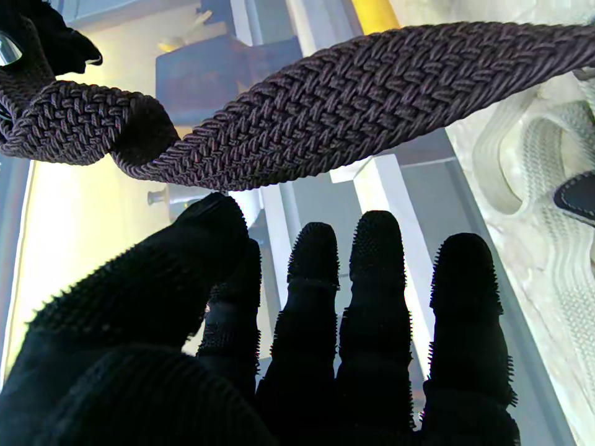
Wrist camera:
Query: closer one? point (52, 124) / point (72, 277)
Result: point (52, 124)
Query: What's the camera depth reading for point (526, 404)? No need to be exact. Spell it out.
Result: fourteen inches
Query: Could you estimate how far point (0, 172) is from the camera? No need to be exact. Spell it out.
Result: twenty-one inches
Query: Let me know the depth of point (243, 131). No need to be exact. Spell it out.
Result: four inches
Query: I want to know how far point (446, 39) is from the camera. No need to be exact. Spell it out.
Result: four inches
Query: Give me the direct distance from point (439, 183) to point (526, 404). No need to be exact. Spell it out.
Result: eleven inches
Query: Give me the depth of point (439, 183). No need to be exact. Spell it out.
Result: nineteen inches
